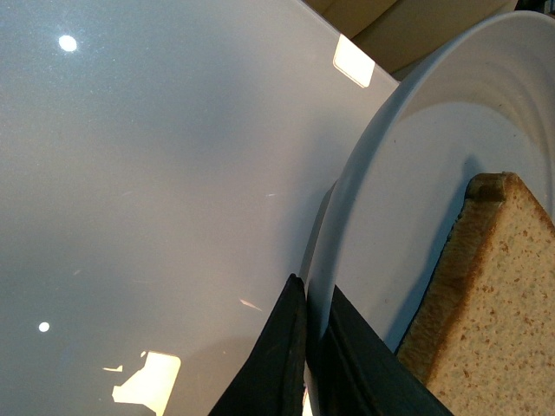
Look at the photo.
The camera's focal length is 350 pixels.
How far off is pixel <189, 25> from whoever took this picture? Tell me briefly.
42.8 centimeters or so.

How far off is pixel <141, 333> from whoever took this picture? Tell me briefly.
38.3 centimeters or so.

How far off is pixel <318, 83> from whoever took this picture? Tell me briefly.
53.2 centimeters or so.

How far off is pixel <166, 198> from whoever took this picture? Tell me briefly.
40.3 centimeters or so.

